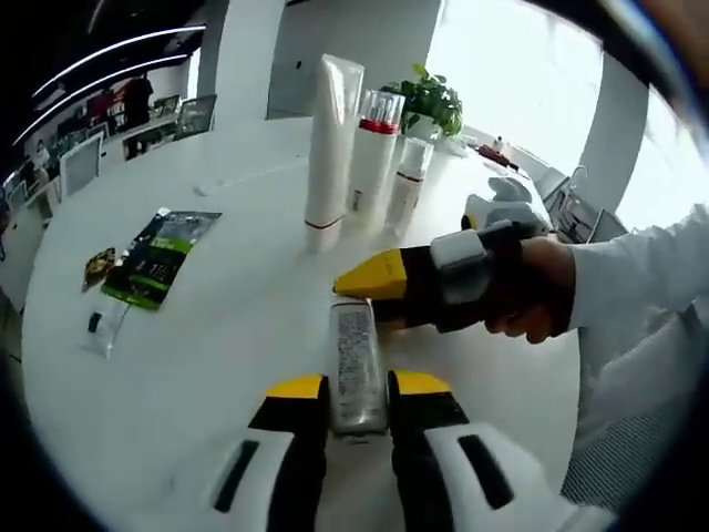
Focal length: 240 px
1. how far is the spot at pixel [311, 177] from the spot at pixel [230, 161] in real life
Around 36.1 cm
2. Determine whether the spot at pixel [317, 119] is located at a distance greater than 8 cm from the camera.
Yes
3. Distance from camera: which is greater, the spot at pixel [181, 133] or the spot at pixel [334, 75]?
The spot at pixel [181, 133]
